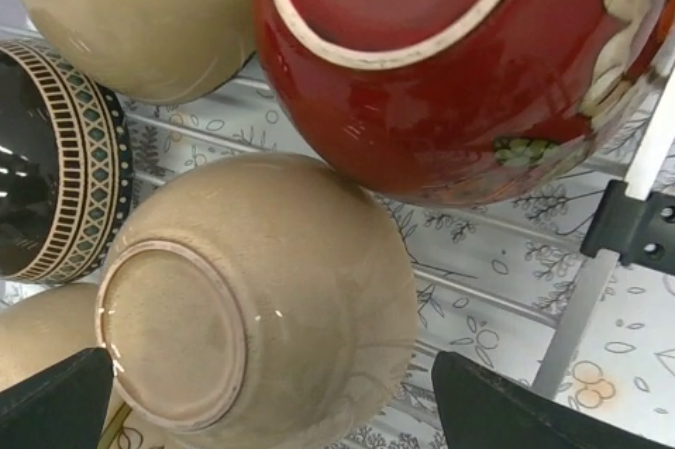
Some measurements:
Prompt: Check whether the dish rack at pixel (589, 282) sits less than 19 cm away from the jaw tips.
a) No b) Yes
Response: b

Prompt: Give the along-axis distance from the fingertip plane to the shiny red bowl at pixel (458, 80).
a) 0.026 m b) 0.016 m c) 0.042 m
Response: a

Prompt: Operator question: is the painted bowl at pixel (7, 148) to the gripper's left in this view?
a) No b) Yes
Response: b

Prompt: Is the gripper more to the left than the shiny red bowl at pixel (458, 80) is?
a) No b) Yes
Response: b

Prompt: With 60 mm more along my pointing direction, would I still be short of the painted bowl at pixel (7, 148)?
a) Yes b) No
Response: a

